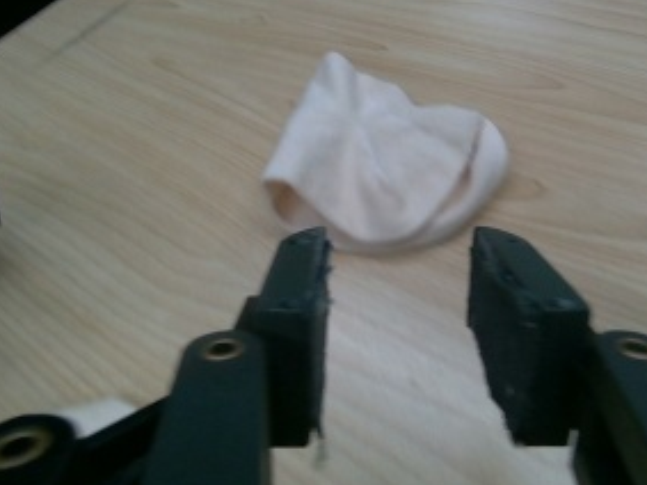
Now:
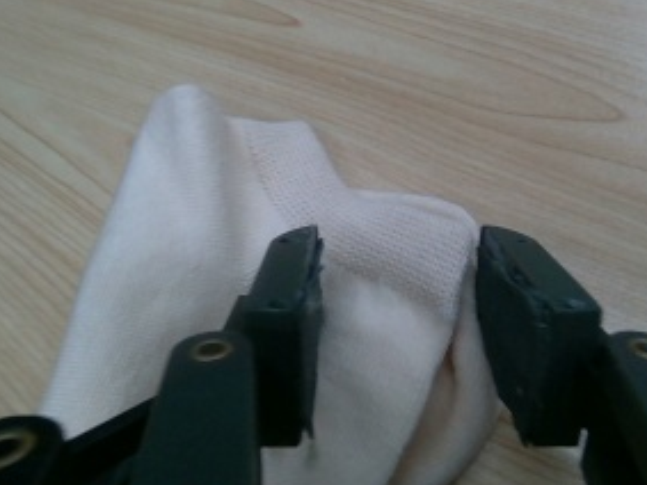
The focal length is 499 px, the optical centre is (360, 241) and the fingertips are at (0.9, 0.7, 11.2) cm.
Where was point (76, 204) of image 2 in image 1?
[259, 130]
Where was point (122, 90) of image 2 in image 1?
[284, 80]
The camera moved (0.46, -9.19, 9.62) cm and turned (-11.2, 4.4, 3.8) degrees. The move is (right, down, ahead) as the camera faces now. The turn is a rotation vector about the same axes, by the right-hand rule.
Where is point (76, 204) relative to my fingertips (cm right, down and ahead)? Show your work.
In image 1: (259, 130)
Lens distortion: small
Without the rotation = (259, 130) rotated by (11.2, -4.4, -3.8) degrees = (199, 27)
Parallax in y = 27 − 204 = -177 px
Pixels from centre = 27 − 241 = -214 px
Depth = (focal length × move down − pixels from centre × move ahead) / parallax = (499 × (-9.19) − (-214) × 9.62) / (-177) = (-4585.81 − (-2058.68)) / (-177) = -2527.13 / (-177) = 14.3 cm
Right of the camera = (x − centre x) × depth / focal length = (76 − 360) × 14.3 / 499 = -8.1 cm
Down from the camera = (y − centre y) × depth / focal length = (204 − 241) × 14.3 / 499 = -1.1 cm
Offset = (right, down, depth) − fingertips = (-8.1, -1.1, 14.3) − (0.9, 0.7, 11.2) = (-9.0, -1.8, 3.1) cm
Between the fingers? no
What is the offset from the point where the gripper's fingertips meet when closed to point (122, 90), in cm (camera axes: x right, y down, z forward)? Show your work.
In image 1: (284, 80)
Lens distortion: small
Without the rotation = (284, 80) rotated by (11.2, -4.4, -3.8) degrees = (220, -33)
Parallax in y = -33 − 90 = -123 px
Pixels from centre = -33 − 241 = -274 px
Depth = (focal length × move down − pixels from centre × move ahead) / parallax = (499 × (-9.19) − (-274) × 9.62) / (-123) = (-4585.81 − (-2635.88)) / (-123) = -1949.93 / (-123) = 15.9 cm
Right of the camera = (x − centre x) × depth / focal length = (122 − 360) × 15.9 / 499 = -7.6 cm
Down from the camera = (y − centre y) × depth / focal length = (90 − 241) × 15.9 / 499 = -4.8 cm
Offset = (right, down, depth) − fingertips = (-7.6, -4.8, 15.9) − (0.9, 0.7, 11.2) = (-8.5, -5.5, 4.7) cm
Between the fingers? no
